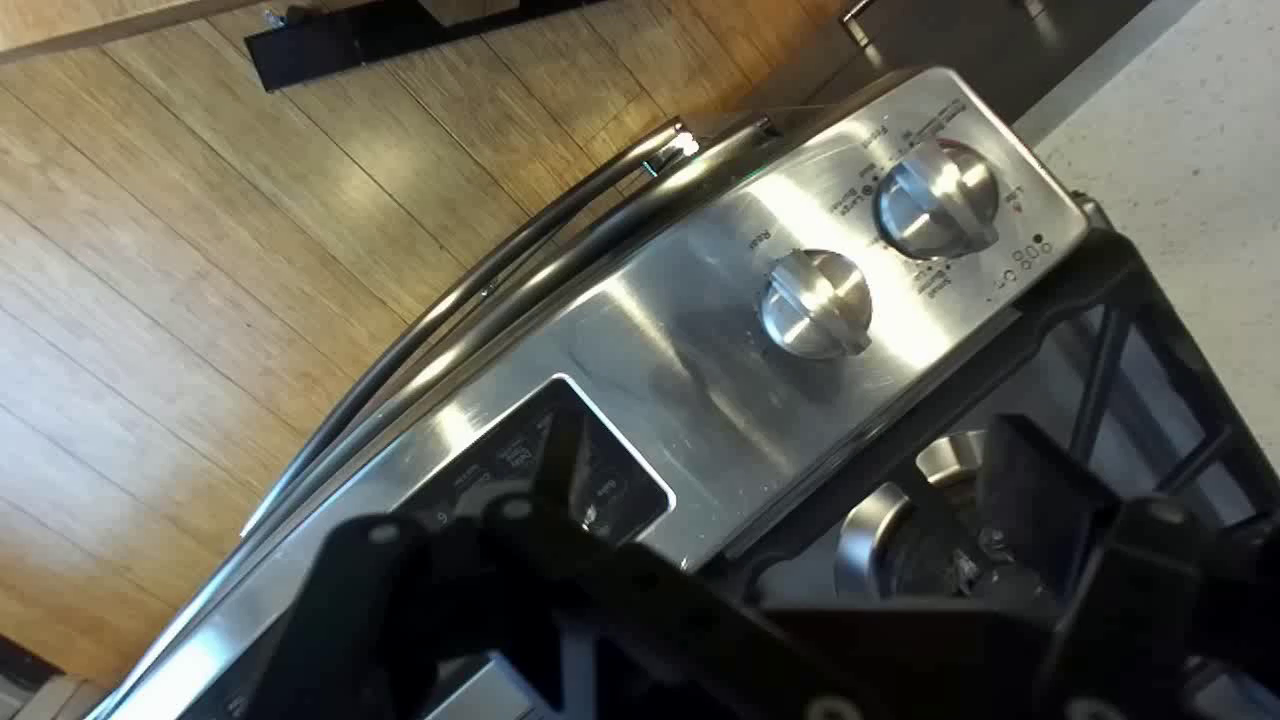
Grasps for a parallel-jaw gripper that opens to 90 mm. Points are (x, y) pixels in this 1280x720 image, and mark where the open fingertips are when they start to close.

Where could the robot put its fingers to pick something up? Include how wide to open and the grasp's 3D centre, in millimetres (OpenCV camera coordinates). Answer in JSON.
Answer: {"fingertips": [[809, 207], [819, 397]], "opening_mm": 88, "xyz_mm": [79, -28, 342]}

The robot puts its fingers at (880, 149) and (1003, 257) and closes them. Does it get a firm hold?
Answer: Yes

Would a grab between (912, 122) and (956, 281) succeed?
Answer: Yes

